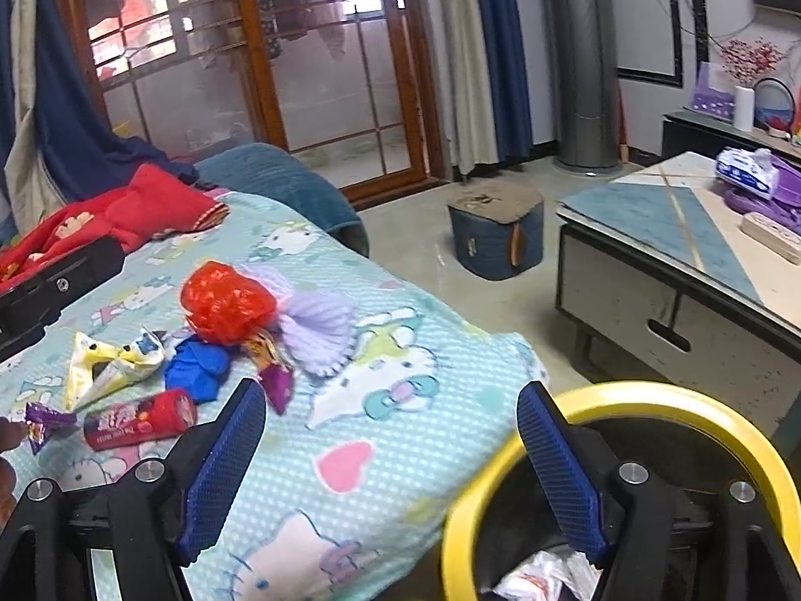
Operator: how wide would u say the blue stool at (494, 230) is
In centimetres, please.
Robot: 32.2 centimetres
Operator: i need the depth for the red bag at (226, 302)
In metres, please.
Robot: 0.295 metres
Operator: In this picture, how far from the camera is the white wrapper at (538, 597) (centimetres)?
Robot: 32.4 centimetres
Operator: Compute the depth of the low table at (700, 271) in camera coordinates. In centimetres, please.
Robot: 54.6 centimetres
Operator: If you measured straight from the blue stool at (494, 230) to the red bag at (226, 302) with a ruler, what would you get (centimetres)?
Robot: 109.7 centimetres
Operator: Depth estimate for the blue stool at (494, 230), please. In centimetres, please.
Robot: 128.1 centimetres
